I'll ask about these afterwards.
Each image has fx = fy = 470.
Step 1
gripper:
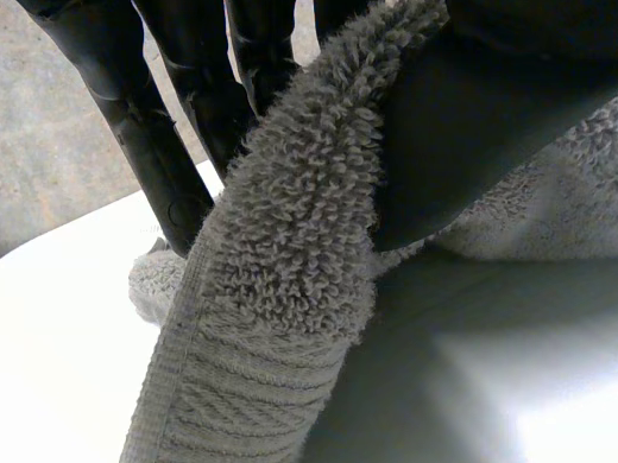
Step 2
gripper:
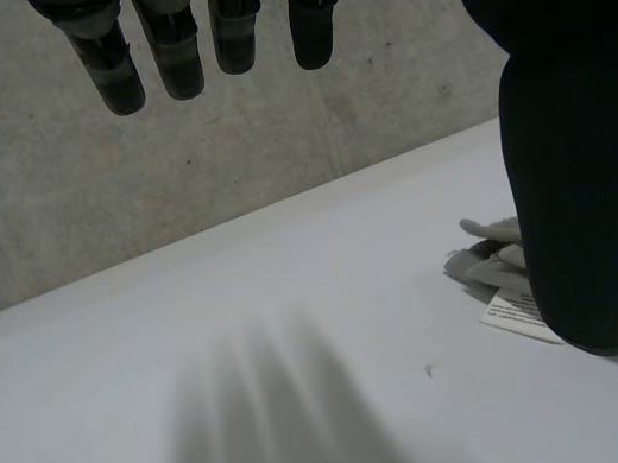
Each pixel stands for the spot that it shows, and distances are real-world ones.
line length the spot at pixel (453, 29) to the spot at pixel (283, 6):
11 inches
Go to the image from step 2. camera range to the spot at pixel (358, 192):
25 inches
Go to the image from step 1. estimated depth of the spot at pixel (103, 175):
26 inches
